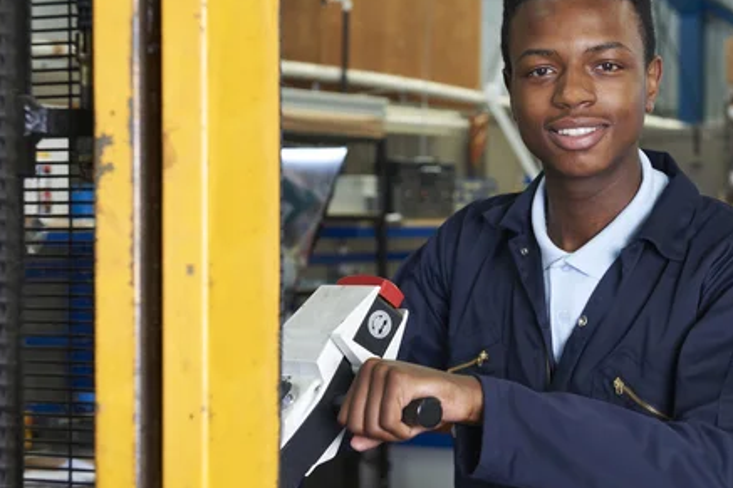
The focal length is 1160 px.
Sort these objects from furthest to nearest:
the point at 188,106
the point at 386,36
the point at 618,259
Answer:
the point at 386,36
the point at 618,259
the point at 188,106

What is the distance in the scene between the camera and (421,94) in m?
5.84

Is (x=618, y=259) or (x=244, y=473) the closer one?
(x=244, y=473)

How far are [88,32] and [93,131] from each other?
0.11 m

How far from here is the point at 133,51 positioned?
0.98m

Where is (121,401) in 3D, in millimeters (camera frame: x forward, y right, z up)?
(978, -204, -131)

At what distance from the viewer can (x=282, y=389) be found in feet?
3.91

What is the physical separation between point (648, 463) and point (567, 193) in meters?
0.56

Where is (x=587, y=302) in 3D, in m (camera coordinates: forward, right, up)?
(1.67, 0.32, -0.08)

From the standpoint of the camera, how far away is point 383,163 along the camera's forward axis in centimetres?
517

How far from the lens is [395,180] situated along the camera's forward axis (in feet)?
17.5

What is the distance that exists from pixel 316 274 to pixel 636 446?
4017 millimetres

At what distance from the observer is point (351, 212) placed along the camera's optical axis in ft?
16.8

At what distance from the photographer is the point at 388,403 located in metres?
1.22

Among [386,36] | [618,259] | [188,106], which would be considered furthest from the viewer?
[386,36]

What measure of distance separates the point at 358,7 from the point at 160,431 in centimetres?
457

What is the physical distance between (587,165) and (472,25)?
15.1 ft

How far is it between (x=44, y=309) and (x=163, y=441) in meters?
0.19

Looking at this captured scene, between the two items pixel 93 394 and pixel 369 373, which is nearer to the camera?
pixel 93 394

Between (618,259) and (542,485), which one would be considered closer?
(542,485)

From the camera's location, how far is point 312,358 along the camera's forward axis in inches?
48.9

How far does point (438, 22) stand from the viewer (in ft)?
19.2

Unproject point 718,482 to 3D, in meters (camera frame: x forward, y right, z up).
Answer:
(1.31, 0.40, -0.27)
